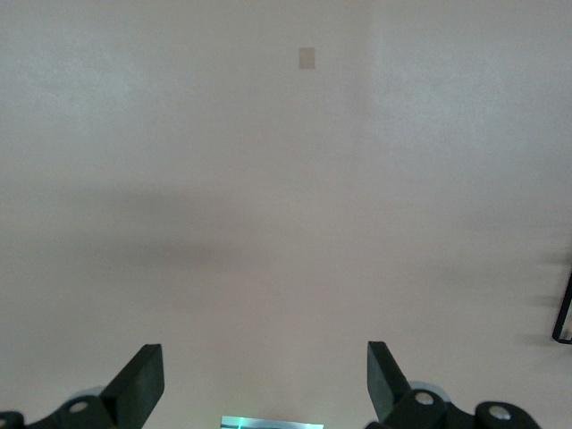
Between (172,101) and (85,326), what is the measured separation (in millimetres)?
419

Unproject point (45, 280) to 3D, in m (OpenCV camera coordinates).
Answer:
(-0.415, 0.105, 0.584)

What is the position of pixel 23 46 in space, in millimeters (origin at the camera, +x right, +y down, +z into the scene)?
(-385, -250, 500)

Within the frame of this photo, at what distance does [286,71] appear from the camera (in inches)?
19.87

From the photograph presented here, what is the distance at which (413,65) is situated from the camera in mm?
501

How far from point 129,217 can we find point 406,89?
47.4cm

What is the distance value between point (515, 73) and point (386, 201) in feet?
0.852

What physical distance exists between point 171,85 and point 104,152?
0.489 feet

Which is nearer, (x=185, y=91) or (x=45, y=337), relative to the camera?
(x=185, y=91)

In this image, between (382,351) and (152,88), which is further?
(152,88)

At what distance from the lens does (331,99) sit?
513mm

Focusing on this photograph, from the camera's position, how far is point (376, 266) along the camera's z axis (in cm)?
57.3

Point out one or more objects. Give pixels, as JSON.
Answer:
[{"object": "rack", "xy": [564, 313]}]

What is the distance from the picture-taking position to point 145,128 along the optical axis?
526 millimetres

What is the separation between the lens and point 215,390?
63.2 cm

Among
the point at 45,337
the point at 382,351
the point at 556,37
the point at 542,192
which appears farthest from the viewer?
the point at 45,337

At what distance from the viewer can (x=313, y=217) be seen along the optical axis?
55.5 cm

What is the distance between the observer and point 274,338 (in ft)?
1.987
